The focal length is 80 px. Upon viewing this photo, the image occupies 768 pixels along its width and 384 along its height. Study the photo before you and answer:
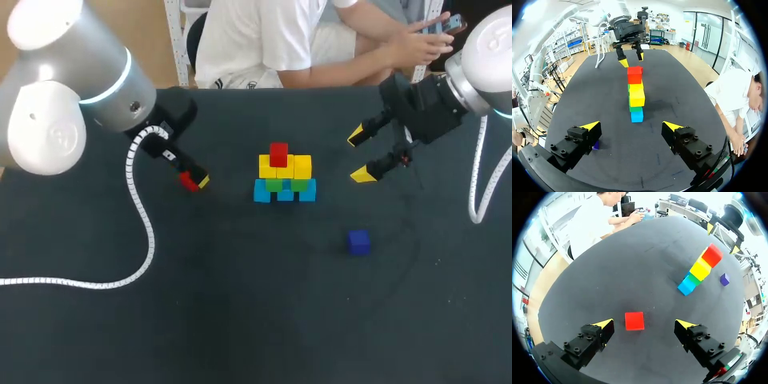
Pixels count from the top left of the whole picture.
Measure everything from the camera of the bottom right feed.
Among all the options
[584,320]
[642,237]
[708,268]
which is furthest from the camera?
[642,237]

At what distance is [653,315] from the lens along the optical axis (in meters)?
0.165

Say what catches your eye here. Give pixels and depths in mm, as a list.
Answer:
- table (632, 271): 203 mm

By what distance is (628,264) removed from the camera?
21.2 centimetres

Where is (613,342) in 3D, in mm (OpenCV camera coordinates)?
(-61, 106, 137)

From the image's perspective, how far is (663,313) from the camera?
168mm

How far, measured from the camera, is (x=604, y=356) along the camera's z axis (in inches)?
4.77

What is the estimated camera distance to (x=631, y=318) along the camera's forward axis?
0.134m

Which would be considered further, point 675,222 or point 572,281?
point 675,222

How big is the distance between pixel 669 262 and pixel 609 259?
17.3 cm

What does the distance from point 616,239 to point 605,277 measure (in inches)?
6.58

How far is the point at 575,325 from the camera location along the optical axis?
13.9 centimetres

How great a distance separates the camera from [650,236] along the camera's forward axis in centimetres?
27.1

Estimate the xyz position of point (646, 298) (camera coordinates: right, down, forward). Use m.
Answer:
(0.005, 0.019, 0.178)

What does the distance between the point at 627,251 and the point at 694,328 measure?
24.9 centimetres

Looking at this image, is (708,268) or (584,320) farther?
(584,320)

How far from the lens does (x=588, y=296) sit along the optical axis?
0.562 ft

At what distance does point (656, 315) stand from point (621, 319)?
0.231 feet
